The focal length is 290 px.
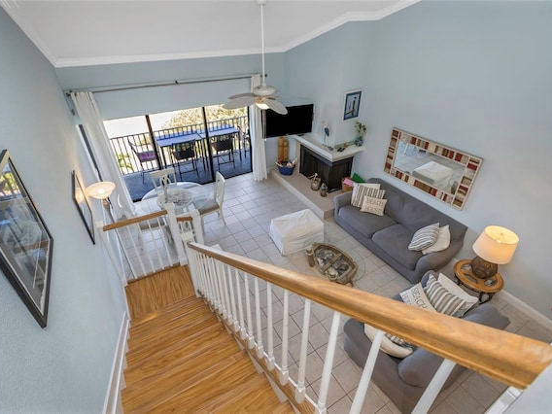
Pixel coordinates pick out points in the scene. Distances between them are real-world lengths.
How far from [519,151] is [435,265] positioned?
5.31 feet

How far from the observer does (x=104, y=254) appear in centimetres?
305

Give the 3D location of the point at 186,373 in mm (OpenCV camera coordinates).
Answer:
(-613, 1138, 1989)

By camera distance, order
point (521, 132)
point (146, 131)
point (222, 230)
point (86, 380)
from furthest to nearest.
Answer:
1. point (146, 131)
2. point (222, 230)
3. point (521, 132)
4. point (86, 380)

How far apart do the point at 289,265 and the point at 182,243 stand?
168 centimetres

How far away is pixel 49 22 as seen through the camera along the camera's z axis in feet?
9.12

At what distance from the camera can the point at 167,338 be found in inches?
97.6

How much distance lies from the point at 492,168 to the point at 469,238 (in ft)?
3.37

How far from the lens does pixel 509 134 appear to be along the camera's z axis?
325 centimetres

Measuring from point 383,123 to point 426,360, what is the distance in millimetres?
3647

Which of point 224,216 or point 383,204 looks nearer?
point 383,204

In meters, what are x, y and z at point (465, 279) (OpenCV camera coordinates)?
(2.28, 0.87, 3.43)

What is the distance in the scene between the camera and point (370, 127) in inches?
197

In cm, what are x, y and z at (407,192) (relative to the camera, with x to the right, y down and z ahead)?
(215, -23, 467)

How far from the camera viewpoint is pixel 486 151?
11.5 feet

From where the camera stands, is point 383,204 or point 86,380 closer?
point 86,380

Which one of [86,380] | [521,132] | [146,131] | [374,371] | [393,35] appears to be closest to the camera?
[86,380]

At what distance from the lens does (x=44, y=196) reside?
1.82m

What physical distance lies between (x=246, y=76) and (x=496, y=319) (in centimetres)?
514

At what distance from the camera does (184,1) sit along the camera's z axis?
2747 mm

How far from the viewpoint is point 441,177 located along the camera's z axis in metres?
4.10

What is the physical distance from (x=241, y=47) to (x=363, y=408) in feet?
17.2

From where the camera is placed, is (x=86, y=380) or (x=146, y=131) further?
(x=146, y=131)
